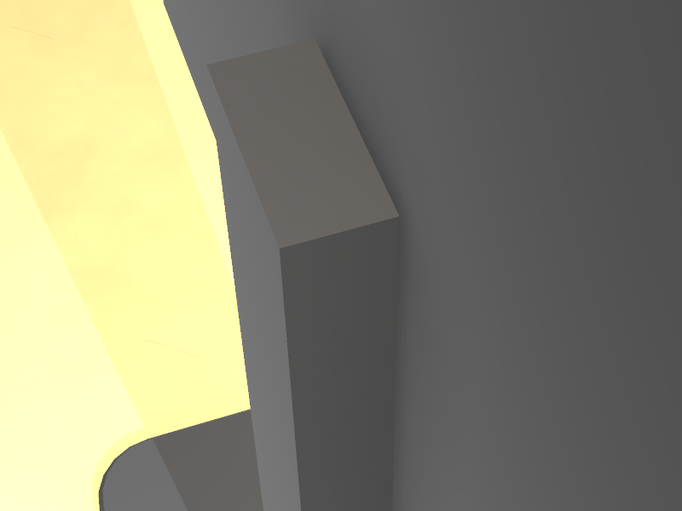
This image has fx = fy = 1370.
**Question:** How long would a straight line from the spot at <268, 470> to the spot at <83, 264> be? Report lengths in millimetres. Digits only.
**Answer:** 244

**Question:** How long would a straight line from the spot at <111, 490> to the spot at <357, 453> be? Report lengths in millimetres. Digits only.
**Answer:** 227

**Question:** How long would a straight line from the spot at <262, 453> to the spot at <461, 288> be? Report lengths in millimetres. Digits only.
**Answer:** 179

**Question:** Compute the depth of the spot at <111, 490> in camera coordinates. Report lengths in millimetres. Digits only.
**Answer:** 540

**Question:** Guess how far the spot at <262, 453> is from the lens. Report lengths in millimetres. Digits only.
**Answer:** 412

**Question:** How far is the spot at <268, 470> from where the picture was taken? Report lengths in millimetres. Digits only.
**Answer:** 408

**Question:** please estimate depth for the spot at <83, 264>
Report lengths in millimetres. Digits only.
**Answer:** 624

**Question:** How far from the camera would you say the spot at <461, 288> is? Report lengths in millimetres. Digits only.
**Answer:** 248

